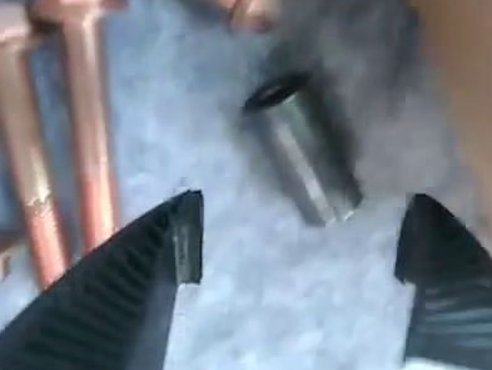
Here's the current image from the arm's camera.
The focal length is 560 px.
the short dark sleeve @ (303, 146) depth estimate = 5.6 inches.
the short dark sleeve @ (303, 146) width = 0.8 inches.
